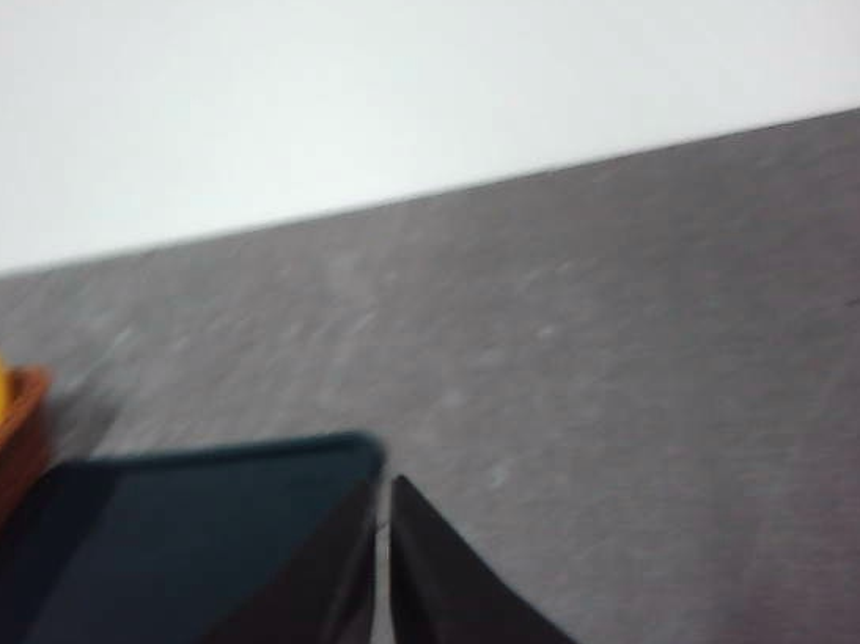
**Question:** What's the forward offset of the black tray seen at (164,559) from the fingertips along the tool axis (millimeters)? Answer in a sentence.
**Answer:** The black tray seen at (164,559) is 245 mm ahead.

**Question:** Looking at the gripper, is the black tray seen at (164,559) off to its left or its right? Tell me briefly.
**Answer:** The black tray seen at (164,559)? left.

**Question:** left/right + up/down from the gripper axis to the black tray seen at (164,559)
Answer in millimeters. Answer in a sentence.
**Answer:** To line the gripper up with the black tray seen at (164,559) in its own frame, it should move 129 mm to the left and 212 mm down.

